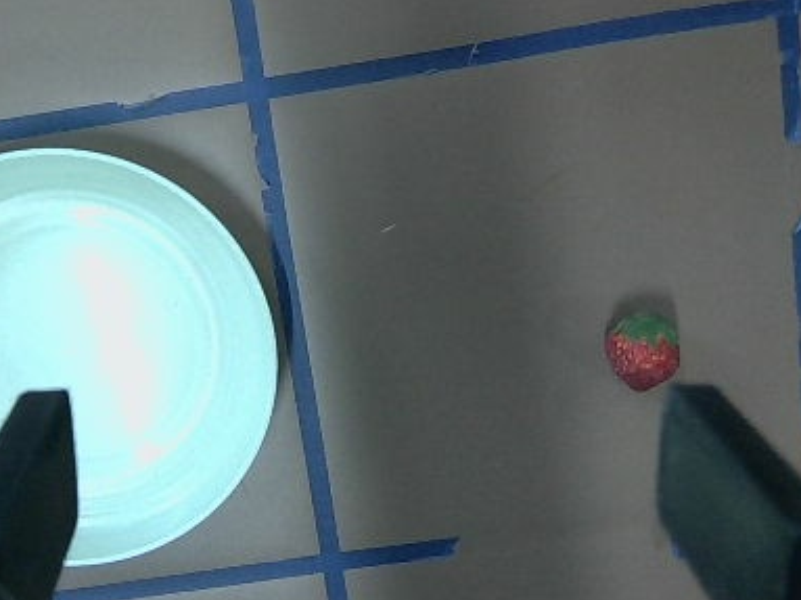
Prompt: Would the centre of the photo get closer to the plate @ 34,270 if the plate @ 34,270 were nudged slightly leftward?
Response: No.

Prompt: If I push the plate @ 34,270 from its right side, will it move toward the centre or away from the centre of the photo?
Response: Away from the centre.

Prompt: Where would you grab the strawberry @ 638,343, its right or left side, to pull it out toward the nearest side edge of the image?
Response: Right.

